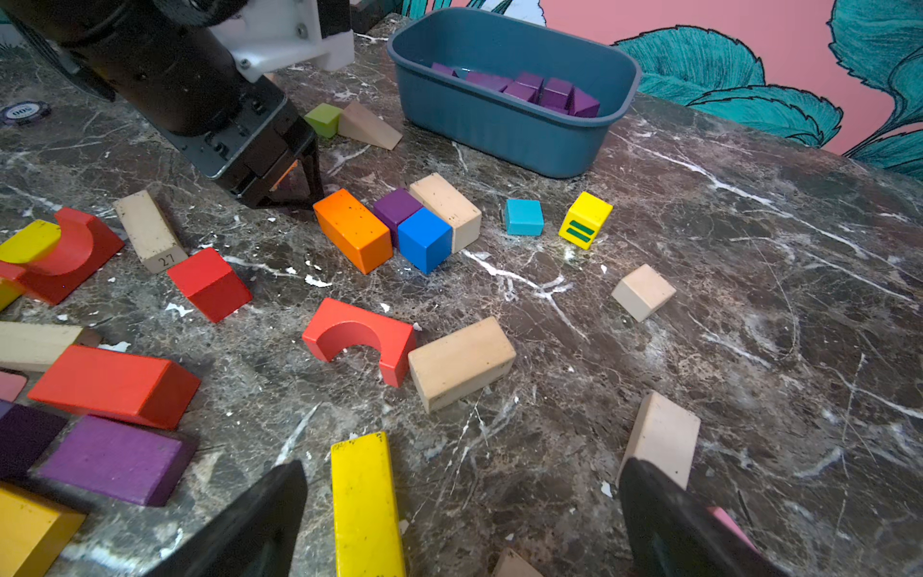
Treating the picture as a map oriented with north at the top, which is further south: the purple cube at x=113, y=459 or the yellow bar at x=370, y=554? the yellow bar
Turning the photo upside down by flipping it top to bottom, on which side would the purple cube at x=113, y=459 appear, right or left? left
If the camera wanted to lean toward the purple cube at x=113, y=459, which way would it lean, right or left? left
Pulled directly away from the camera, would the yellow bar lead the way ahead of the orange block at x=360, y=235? no
